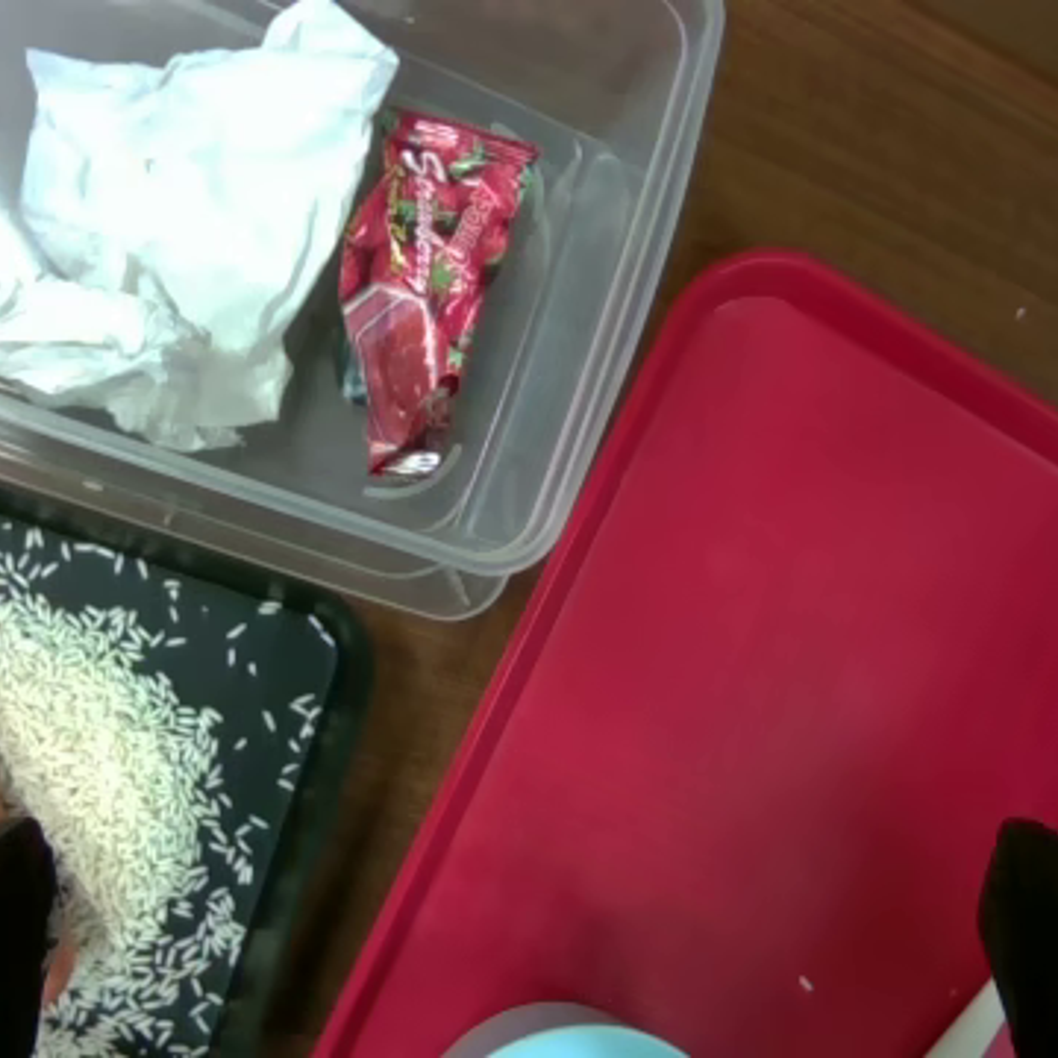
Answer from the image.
> Does the red wrapper fit in 2.5 centimetres of space side to side? Return a boolean.
false
> Guess the length of the red wrapper. A rough figure will do.
11 centimetres
